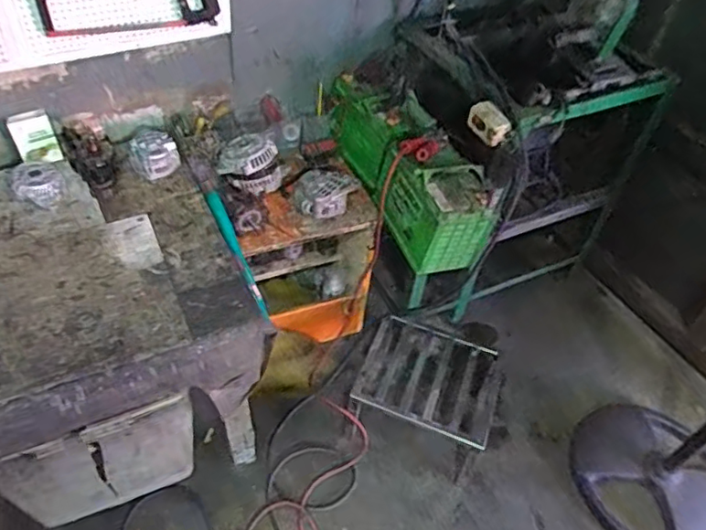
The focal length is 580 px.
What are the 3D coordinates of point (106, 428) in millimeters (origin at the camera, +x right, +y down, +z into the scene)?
(-488, 323, 1119)

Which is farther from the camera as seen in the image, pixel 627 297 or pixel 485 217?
pixel 627 297

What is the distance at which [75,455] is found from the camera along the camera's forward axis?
115.2 cm

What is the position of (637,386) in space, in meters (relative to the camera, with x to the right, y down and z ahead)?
(0.865, 0.369, 1.855)

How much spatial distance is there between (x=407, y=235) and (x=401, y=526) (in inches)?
29.11

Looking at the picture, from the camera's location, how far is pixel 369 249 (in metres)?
1.606

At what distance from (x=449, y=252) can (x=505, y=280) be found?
1.715 ft

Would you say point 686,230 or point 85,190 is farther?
point 686,230

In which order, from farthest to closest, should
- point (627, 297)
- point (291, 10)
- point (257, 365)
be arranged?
point (627, 297) > point (291, 10) > point (257, 365)

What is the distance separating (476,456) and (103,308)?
1038 millimetres

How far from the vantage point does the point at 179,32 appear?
140.8cm

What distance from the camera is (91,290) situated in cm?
119.2

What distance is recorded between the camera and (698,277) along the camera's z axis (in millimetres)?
1837

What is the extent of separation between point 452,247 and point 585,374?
72.9 cm

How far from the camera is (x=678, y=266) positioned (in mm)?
1871

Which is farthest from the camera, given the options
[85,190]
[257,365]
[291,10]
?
[291,10]

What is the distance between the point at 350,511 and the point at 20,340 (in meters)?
0.886

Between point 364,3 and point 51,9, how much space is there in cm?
82.0

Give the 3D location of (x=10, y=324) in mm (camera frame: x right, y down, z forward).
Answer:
(-671, 117, 1091)

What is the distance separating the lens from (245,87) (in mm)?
1665

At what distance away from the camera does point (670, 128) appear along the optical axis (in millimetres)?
1762

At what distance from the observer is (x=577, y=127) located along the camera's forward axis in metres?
1.868
